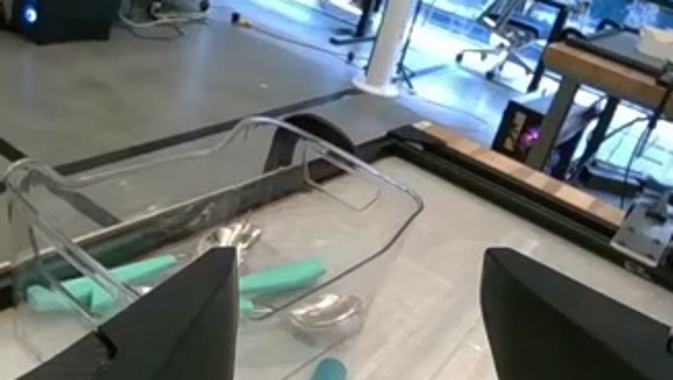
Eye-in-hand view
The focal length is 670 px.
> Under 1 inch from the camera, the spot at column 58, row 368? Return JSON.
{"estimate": false}
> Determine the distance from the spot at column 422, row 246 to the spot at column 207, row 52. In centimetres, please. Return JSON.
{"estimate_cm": 334.3}
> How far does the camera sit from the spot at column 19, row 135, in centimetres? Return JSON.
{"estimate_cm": 236.1}
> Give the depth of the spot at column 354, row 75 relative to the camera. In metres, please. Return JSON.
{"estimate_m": 4.094}
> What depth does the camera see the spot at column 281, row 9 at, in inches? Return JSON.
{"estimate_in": 194.6}
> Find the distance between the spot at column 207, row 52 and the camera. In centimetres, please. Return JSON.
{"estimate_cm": 379.4}
